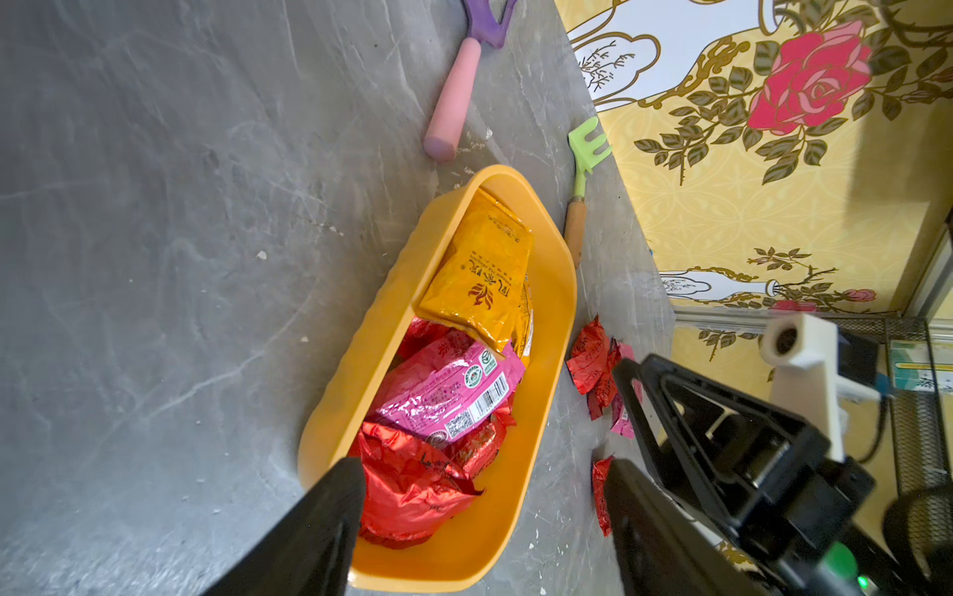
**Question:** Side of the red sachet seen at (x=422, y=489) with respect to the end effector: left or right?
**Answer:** left

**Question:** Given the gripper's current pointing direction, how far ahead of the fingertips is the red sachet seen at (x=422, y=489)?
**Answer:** ~0.05 m

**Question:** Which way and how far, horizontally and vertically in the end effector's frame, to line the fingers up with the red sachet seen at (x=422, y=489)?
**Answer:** left 0.03 m, down 0.08 m

